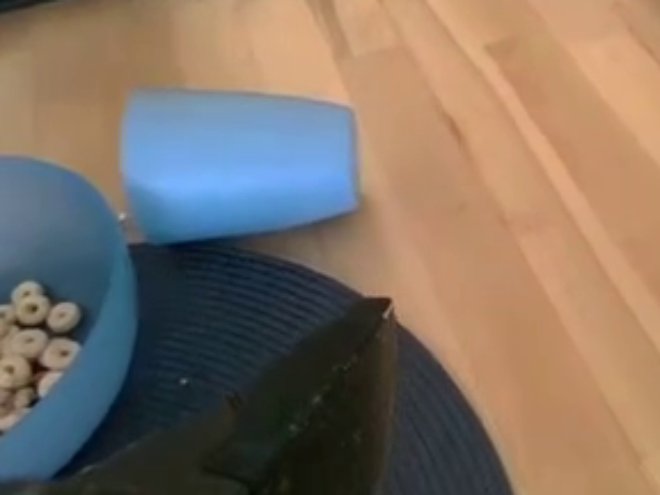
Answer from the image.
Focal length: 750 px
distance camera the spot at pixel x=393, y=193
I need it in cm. Roughly 40.8 cm
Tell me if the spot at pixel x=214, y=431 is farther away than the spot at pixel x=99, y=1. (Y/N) N
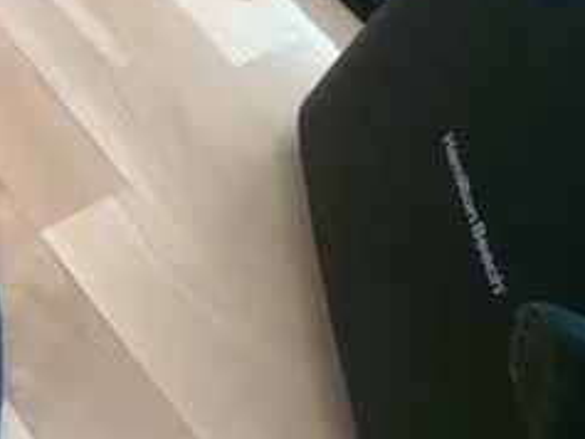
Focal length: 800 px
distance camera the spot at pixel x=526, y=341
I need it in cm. Roughly 11.5 cm
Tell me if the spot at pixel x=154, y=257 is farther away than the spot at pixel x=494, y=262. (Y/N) Y
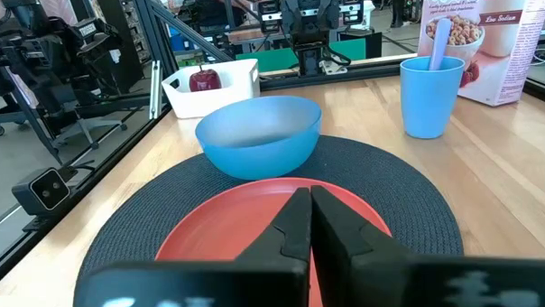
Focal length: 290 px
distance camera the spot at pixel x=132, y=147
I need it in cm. Roughly 56.2 cm
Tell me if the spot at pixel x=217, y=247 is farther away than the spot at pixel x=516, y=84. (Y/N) N
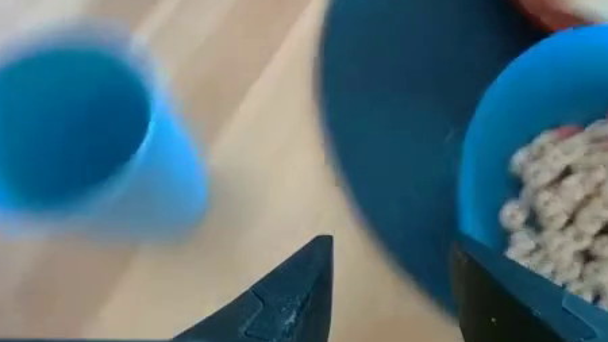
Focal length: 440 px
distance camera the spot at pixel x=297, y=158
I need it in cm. Roughly 26.8 cm
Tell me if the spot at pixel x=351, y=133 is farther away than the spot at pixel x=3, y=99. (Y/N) Y
